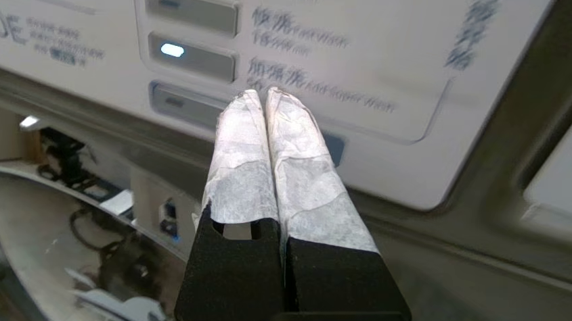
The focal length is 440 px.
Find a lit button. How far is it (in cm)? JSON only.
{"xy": [192, 54], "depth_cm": 16.0}
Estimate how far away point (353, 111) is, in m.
0.15
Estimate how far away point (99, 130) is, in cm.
20.4
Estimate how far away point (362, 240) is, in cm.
8.4
